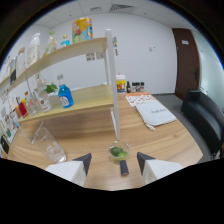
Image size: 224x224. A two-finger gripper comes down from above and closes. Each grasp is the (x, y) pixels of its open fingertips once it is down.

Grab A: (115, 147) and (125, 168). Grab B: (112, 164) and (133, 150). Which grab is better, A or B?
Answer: B

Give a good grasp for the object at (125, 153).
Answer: [[106, 158], [132, 155]]

